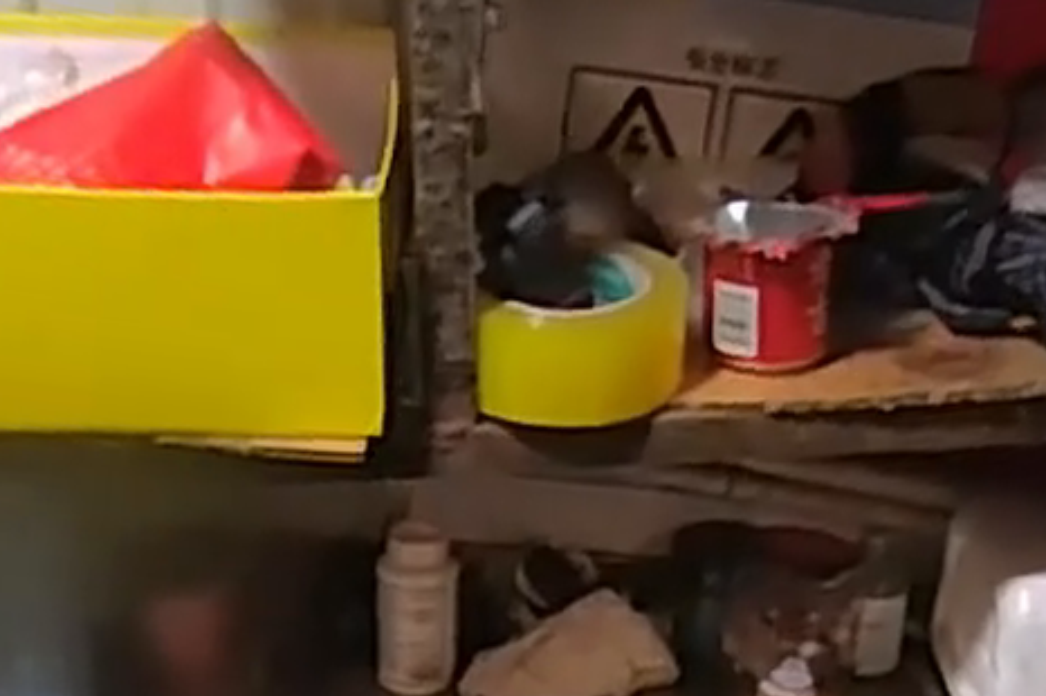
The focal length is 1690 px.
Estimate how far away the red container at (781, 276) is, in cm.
86.5
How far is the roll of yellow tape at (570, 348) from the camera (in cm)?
85.2
